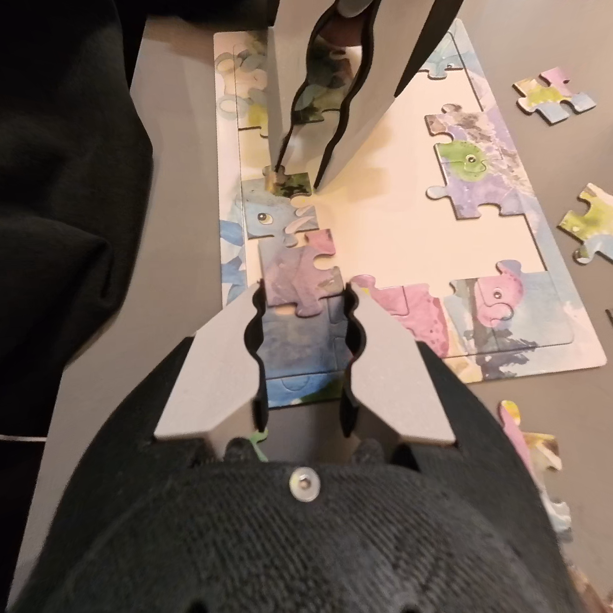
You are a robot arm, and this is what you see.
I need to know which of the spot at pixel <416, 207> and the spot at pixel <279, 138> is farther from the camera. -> Of the two, the spot at pixel <416, 207> and the spot at pixel <279, 138>, the farther is the spot at pixel <416, 207>.
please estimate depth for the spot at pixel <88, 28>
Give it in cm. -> The spot at pixel <88, 28> appears at a camera distance of 16.1 centimeters.
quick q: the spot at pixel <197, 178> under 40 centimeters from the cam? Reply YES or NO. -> YES
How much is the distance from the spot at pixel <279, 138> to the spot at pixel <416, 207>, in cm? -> The distance from the spot at pixel <279, 138> to the spot at pixel <416, 207> is 9.9 centimeters.
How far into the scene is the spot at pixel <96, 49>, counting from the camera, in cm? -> The distance from the camera to the spot at pixel <96, 49> is 16.3 centimeters.
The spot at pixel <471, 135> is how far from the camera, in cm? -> The camera is separated from the spot at pixel <471, 135> by 19.2 centimeters.
